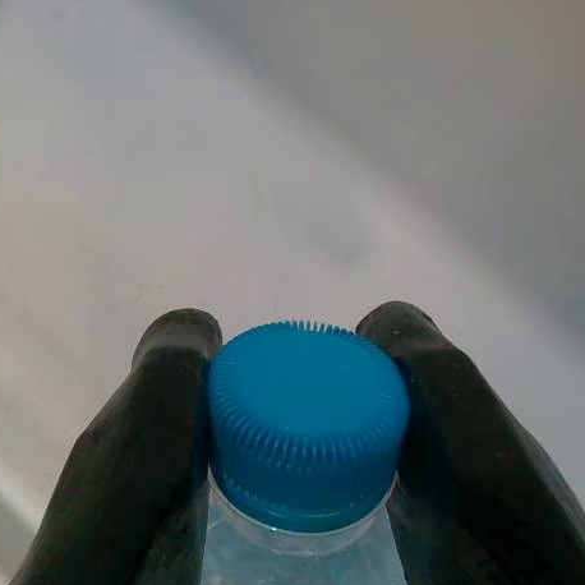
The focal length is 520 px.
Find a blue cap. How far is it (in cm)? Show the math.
Pixel: (308, 400)
Edge pixels: (308, 323), (308, 531)
Size in pixels = 531 - 323 = 208 px
True size ≈ 3.0 cm
Distance from the camera = focal length × true size / size in pixels = 520 × 3.0 / 208 = 7.5 cm
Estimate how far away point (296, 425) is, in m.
0.067
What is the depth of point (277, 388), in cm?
7.1
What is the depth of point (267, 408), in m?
0.069
